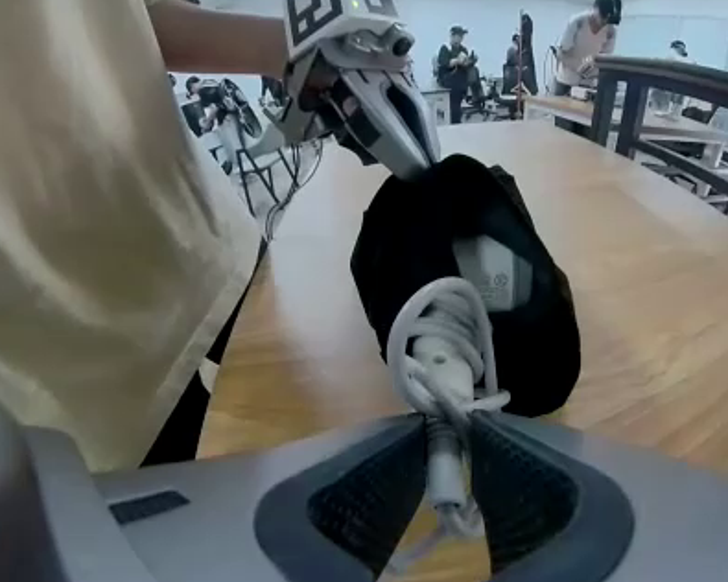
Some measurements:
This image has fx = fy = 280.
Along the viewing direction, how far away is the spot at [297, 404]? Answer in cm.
It's roughly 22.9 cm from the lens.

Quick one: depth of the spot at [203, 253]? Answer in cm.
I'd say 30.7 cm.

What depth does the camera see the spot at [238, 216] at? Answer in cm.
The camera is 37.7 cm from the spot at [238, 216].

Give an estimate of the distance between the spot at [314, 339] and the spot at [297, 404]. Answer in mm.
The distance is about 66 mm.

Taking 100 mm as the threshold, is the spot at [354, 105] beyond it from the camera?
yes

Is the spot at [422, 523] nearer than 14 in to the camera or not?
yes

